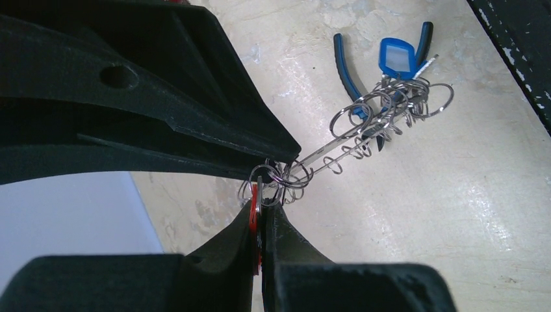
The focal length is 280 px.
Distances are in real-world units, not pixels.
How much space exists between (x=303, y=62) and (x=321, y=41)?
0.037m

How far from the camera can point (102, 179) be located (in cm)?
66.3

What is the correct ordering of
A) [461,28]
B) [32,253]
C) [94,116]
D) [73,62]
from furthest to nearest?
[32,253], [461,28], [94,116], [73,62]

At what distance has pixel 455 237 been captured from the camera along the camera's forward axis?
32.6cm

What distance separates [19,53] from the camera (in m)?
0.064

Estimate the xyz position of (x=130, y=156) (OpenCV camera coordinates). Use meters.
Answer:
(-0.057, -0.001, 0.105)

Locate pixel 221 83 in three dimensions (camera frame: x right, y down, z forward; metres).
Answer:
(-0.026, -0.033, 0.121)

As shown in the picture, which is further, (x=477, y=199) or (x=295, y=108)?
(x=295, y=108)

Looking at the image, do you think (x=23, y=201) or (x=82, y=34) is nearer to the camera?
(x=82, y=34)

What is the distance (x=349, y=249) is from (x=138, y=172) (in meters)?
0.516

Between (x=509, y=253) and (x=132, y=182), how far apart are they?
75.0cm

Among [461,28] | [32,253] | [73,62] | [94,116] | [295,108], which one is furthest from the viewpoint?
[32,253]

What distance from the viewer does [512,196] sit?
291 millimetres

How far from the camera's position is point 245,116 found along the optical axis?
11.8 centimetres

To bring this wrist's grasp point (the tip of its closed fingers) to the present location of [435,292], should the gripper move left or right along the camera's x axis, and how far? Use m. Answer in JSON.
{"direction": "right", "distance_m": 0.026}

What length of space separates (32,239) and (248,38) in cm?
54.9

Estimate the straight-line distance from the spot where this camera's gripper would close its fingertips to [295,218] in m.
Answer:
0.304

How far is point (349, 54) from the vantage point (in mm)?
355

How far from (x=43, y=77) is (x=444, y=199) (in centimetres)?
36.6

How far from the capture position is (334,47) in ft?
1.150

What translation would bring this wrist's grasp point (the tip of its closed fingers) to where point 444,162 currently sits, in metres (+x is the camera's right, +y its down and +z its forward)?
(0.197, -0.020, 0.171)

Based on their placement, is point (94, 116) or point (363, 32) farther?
point (363, 32)

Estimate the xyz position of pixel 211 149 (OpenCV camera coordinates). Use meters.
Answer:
(-0.030, -0.004, 0.122)

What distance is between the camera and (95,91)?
0.264 ft

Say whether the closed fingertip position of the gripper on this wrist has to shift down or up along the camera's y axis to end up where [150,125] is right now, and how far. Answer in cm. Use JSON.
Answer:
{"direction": "up", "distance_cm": 3.7}

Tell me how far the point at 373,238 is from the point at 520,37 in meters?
0.273

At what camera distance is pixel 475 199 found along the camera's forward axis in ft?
1.015
